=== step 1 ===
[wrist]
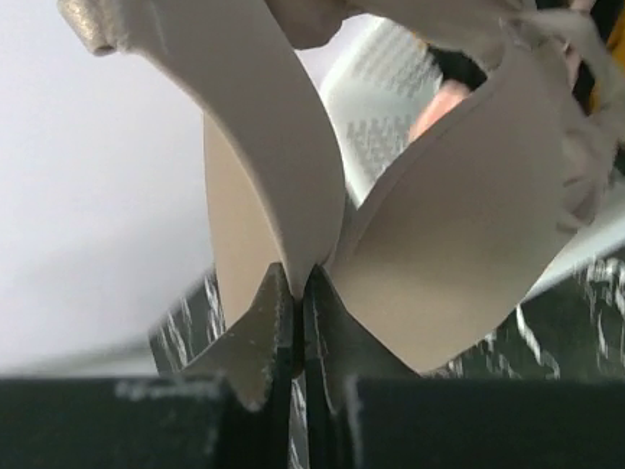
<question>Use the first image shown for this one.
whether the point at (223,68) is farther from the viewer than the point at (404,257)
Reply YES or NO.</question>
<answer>NO</answer>
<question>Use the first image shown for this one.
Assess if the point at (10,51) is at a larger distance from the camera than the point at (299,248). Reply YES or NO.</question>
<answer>YES</answer>
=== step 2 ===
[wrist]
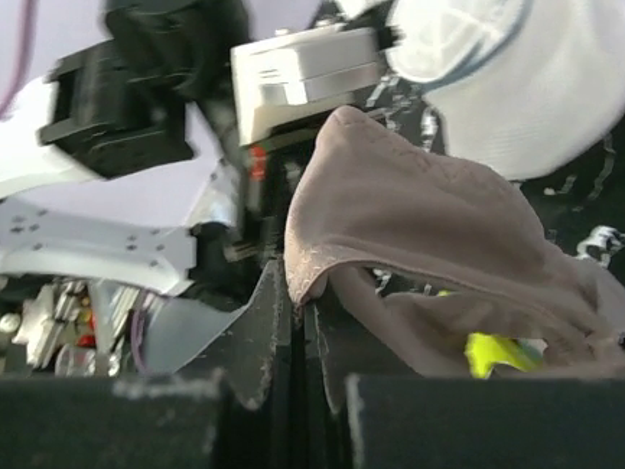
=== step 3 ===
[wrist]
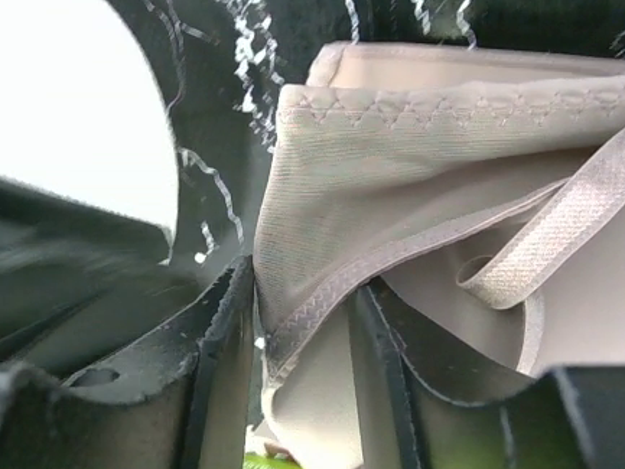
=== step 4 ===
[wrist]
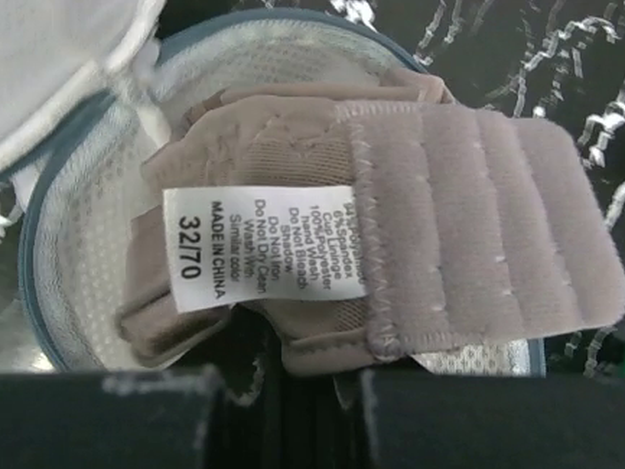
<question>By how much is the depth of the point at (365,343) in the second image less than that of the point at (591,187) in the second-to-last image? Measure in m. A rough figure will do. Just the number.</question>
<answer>0.04</answer>
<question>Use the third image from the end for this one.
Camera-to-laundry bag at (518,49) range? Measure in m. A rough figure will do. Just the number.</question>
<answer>0.38</answer>
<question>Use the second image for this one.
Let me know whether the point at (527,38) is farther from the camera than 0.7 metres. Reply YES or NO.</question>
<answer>NO</answer>
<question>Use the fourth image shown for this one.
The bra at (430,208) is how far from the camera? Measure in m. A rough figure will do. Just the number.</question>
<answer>0.09</answer>
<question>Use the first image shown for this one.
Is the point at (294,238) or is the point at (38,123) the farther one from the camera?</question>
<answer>point at (38,123)</answer>
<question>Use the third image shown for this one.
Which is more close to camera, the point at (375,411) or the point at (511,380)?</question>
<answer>point at (511,380)</answer>
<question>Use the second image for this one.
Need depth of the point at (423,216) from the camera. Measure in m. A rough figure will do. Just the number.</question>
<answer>0.16</answer>
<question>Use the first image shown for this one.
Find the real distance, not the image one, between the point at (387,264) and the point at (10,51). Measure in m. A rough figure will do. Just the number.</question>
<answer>0.34</answer>
